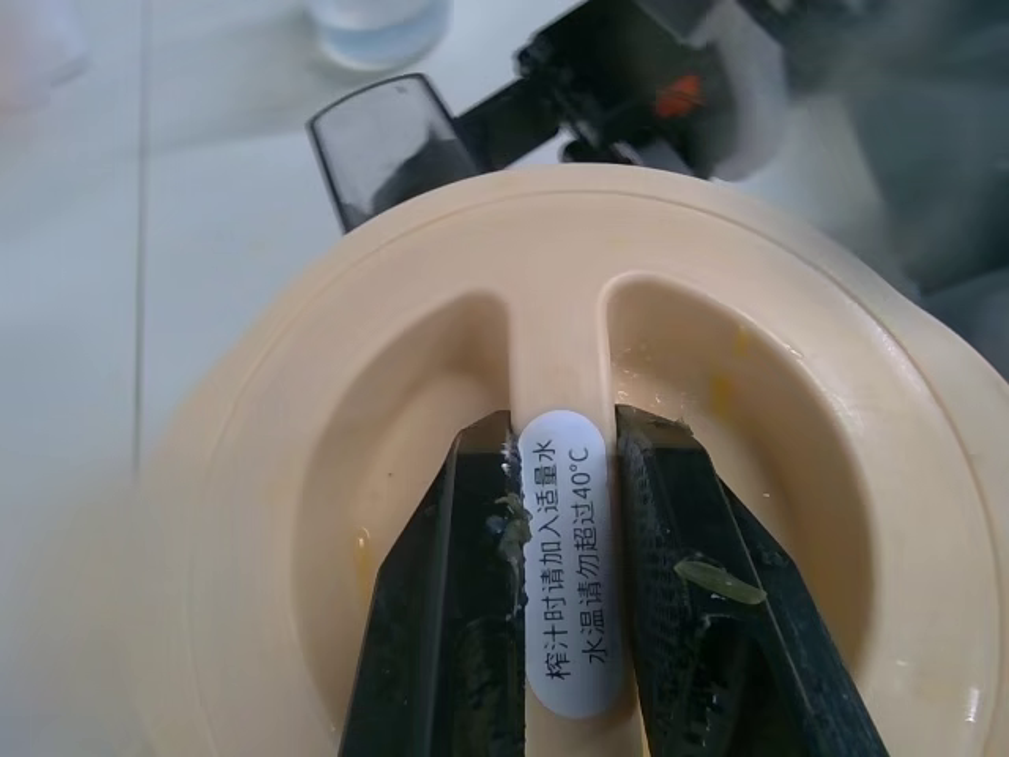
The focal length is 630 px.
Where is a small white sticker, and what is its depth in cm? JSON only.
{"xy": [573, 615], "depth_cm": 7.8}
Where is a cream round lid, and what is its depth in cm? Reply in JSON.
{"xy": [576, 287], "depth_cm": 10.4}
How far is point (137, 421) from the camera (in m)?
0.286
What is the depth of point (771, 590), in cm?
6.2
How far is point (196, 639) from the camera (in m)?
0.088
